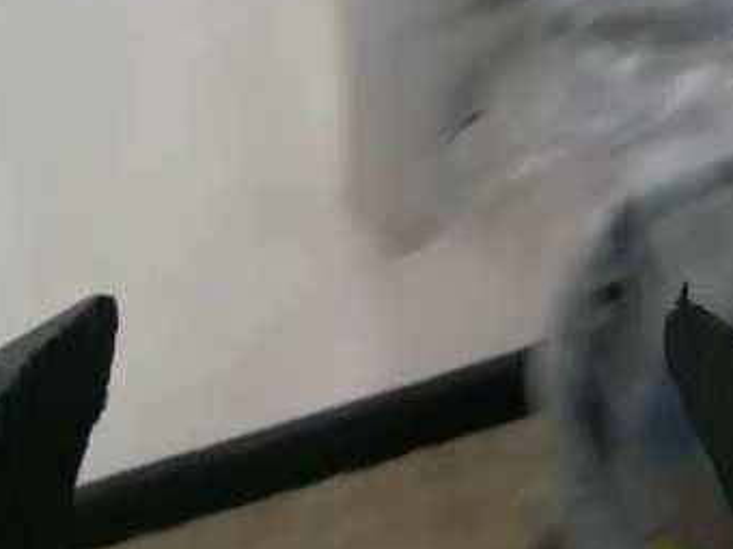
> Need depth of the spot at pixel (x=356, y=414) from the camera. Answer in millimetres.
The depth is 531 mm.
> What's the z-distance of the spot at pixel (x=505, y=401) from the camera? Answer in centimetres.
Roughly 55.7 cm from the viewpoint.
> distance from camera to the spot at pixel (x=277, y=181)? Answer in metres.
About 0.440 m from the camera.
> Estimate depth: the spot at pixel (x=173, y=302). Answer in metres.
I'd estimate 0.458 m.
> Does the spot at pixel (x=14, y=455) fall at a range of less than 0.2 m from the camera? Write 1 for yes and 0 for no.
1
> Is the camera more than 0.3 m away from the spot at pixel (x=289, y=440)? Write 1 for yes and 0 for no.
1
